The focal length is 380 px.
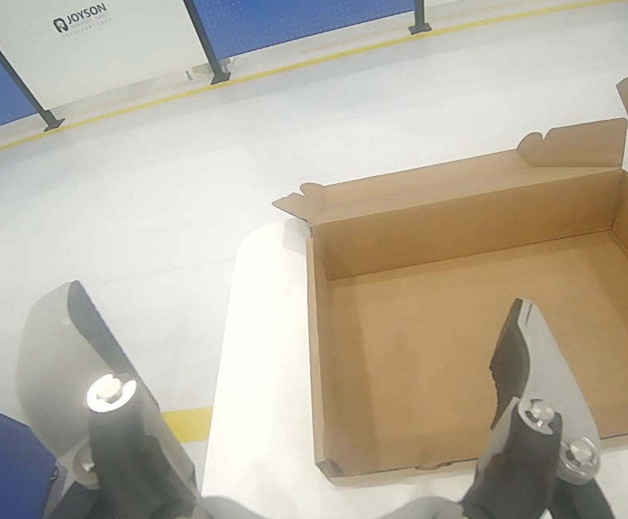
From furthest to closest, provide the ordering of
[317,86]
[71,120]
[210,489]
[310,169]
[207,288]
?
[71,120], [317,86], [310,169], [207,288], [210,489]

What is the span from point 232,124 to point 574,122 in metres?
1.855

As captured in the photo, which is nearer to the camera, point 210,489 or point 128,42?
point 210,489

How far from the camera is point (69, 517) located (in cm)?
7.1

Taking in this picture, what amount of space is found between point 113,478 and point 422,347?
0.304 m

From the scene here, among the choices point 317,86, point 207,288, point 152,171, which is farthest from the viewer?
point 317,86

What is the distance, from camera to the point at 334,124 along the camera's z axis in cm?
212.1

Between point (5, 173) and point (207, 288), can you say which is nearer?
point (207, 288)

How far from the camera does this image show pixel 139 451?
0.069 m

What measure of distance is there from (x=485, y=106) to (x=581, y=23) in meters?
1.157

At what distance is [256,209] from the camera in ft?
5.795

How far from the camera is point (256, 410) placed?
0.333 meters

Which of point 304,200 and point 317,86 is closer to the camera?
point 304,200

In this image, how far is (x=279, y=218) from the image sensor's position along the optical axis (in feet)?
5.566

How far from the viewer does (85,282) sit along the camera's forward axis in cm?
168.1

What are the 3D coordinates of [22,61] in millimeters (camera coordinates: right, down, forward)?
(-2150, -1462, 2801)

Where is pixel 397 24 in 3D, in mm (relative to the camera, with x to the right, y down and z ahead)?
(597, -1675, 2743)

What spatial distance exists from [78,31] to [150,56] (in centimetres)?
48.5

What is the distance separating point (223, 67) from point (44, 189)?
1586 mm

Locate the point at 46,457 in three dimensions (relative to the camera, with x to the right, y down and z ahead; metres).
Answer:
(-0.776, 0.572, 1.041)

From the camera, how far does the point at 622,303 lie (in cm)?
31.7

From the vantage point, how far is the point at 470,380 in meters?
0.304

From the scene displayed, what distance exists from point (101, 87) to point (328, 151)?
2.188m
